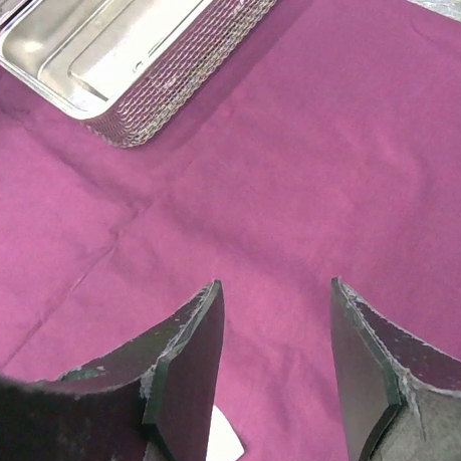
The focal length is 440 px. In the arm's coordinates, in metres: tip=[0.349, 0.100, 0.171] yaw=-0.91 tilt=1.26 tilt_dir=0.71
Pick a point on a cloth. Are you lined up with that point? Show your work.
Cloth: at (276, 283)
Where the gripper would land if it went straight down: (312, 351)
Offset right in the picture ≈ -0.025 m
Offset up in the picture ≈ 0.048 m
Picture right, in the arm's axes = (cos(yaw), sin(yaw)) = (cos(-0.91), sin(-0.91)) = (0.614, -0.790)
Picture up, in the arm's axes = (-sin(yaw), cos(yaw)) = (0.790, 0.614)
Move = offset right × picture right + offset up × picture up = -0.025 × (0.614, -0.790) + 0.048 × (0.790, 0.614) = (0.023, 0.049) m
New position = tip + move = (0.349, 0.100) + (0.023, 0.049) = (0.372, 0.149) m
Length of the move = √(0.023² + 0.049²) = 0.054 m
Lined up (within 0.02 m)? 0.054 ≥ 0.02, so no
